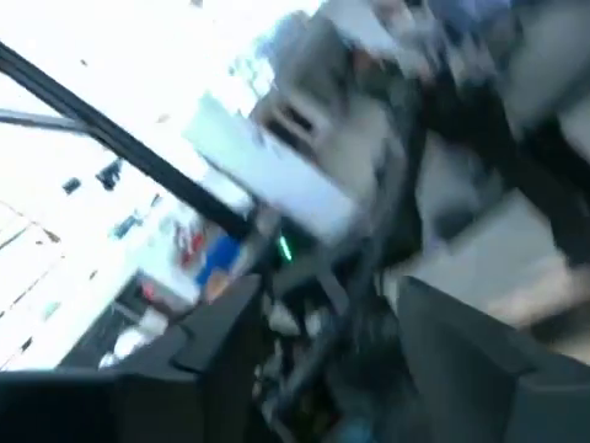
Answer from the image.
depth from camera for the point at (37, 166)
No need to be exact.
3.0 m
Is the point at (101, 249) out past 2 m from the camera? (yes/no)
Yes
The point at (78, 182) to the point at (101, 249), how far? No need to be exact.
0.6 m
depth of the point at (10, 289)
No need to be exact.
2.7 m
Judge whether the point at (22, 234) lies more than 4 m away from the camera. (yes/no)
No
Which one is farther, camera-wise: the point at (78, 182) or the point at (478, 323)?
The point at (78, 182)
